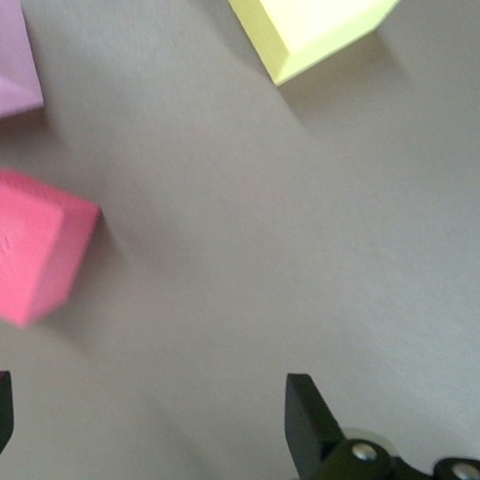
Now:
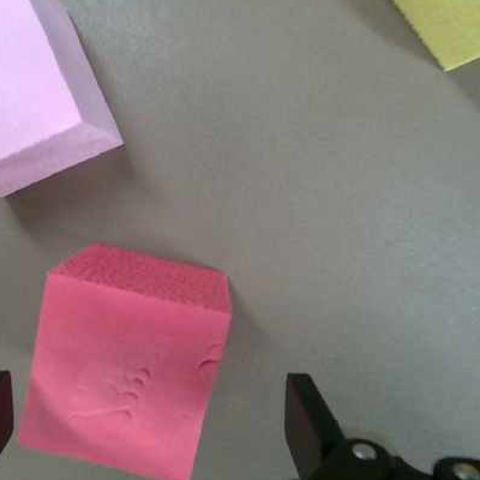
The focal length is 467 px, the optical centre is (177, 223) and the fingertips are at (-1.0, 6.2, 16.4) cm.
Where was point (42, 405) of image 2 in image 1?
out of view
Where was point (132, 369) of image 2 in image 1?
out of view
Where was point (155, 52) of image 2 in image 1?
[76, 42]
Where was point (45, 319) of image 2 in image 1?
out of view
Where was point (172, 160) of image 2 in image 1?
[77, 122]
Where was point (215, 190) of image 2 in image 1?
[104, 146]
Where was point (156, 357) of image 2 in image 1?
[13, 232]
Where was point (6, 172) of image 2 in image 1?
out of view
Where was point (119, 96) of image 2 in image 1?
[48, 71]
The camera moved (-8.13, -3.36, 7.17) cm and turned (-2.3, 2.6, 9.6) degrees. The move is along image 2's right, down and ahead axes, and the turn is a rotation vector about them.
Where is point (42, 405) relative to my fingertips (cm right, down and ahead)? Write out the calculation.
Same point in image 1: out of view, so can't triangulate
Estimated depth ~ 15.2 cm
Right of the camera = (x - centre x) * depth / focal length = (42 - 177) * 15.2 / 467 = -4.4 cm
Down from the camera = (y - centre y) * depth / focal length = (405 - 223) * 15.2 / 467 = 5.9 cm
Offset = (right, down, depth) - fingertips = (-4.4, 5.9, 15.2) - (-1.0, 6.2, 16.4) = (-3.4, -0.3, -1.2) cm
Between the fingers? maybe
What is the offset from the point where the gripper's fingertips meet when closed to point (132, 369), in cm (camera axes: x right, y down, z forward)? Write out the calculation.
Same point in image 1: out of view, so can't triangulate
Estimated depth ~ 14.9 cm
Right of the camera = (x - centre x) * depth / focal length = (132 - 177) * 14.9 / 467 = -1.4 cm
Down from the camera = (y - centre y) * depth / focal length = (369 - 223) * 14.9 / 467 = 4.7 cm
Offset = (right, down, depth) - fingertips = (-1.4, 4.7, 14.9) - (-1.0, 6.2, 16.4) = (-0.4, -1.5, -1.5) cm
Between the fingers? maybe
